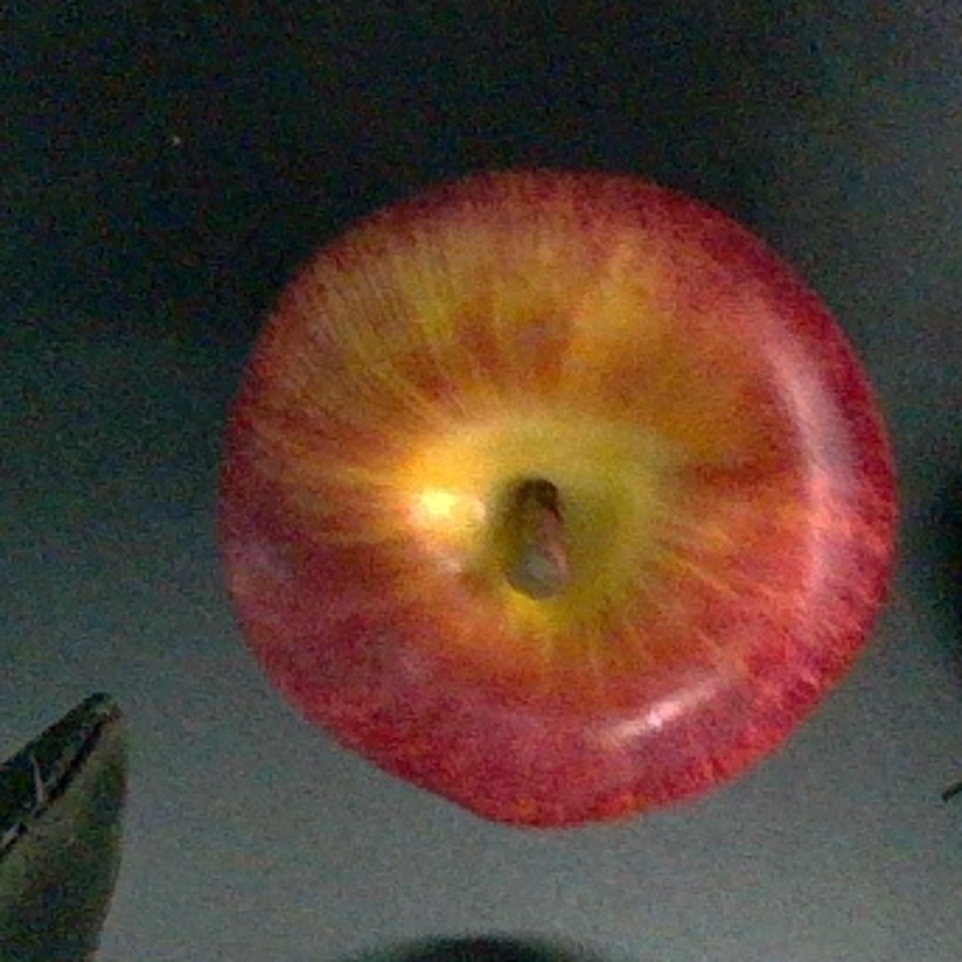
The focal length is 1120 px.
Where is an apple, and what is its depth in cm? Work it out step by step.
Pixel: (559, 506)
Endpoints: (256, 343), (858, 644)
Size in the image = √((858 − 256)² + (644 − 343)²) = 673 px
Physical size ≈ 7.0 cm
Distance from the camera = focal length × physical size ÷ size in the image = 1120 × 7.0 ÷ 673 = 11.6 cm
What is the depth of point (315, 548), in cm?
11.4
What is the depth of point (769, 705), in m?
0.112
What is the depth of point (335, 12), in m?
0.173
